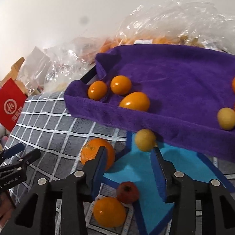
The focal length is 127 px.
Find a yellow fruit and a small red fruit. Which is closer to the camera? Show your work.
Yellow fruit: pixel (144, 140), depth ≈ 13.2 cm
Small red fruit: pixel (127, 192), depth ≈ 10.3 cm
Compare the depths: 10.3 < 13.2
Closer to the camera: small red fruit
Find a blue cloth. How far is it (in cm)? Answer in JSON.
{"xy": [184, 163], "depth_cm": 12.3}
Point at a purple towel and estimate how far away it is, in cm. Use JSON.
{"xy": [188, 76], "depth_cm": 20.3}
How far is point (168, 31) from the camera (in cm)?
27.9
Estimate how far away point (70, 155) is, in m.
0.162
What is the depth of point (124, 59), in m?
0.286
